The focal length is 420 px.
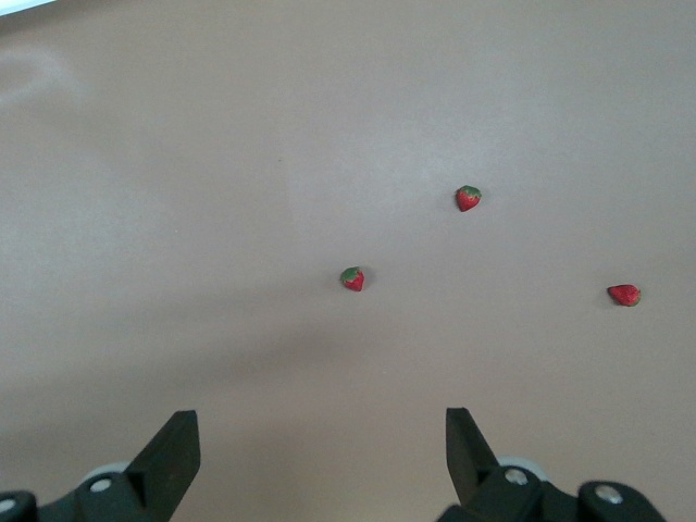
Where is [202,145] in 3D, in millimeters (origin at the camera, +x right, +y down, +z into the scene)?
(-215, -171, 611)

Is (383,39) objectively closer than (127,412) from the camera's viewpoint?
Yes

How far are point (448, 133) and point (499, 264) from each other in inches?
8.08

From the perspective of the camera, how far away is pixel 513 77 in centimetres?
58.5

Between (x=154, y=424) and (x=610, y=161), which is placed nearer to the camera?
(x=610, y=161)

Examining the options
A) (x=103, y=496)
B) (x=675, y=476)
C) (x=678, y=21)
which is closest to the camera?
(x=103, y=496)

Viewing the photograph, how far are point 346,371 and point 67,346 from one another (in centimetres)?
43.9

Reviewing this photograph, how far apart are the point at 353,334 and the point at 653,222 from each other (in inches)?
18.36

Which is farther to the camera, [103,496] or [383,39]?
[383,39]

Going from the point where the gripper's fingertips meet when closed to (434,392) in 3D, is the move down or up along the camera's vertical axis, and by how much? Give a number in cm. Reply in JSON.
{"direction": "down", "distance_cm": 14.0}

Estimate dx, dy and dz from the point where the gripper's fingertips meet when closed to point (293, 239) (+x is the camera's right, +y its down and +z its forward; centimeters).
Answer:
(-7.5, -9.4, 46.1)

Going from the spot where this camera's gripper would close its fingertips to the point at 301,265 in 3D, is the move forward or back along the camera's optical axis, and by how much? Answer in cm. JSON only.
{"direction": "forward", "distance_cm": 46.6}

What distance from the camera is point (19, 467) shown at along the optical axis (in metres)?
0.687

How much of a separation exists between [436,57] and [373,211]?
0.232m

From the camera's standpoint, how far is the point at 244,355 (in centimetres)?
65.0

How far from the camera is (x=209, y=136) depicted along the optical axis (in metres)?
0.609

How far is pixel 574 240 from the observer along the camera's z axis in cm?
61.2

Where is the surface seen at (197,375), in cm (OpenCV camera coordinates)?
(-24.0, 17.7, 65.6)

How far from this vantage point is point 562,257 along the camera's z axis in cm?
61.6

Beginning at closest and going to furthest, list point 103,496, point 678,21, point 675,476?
point 103,496 < point 678,21 < point 675,476

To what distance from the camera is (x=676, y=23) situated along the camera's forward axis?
1.861 feet

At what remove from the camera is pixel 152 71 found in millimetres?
599

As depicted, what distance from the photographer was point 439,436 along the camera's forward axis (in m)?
0.658

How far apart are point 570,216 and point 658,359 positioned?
0.850 ft

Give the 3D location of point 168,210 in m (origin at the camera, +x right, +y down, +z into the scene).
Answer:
(-0.272, -0.078, 0.624)

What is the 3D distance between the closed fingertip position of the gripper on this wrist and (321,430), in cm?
54.0

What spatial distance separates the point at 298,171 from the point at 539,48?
14.87 inches
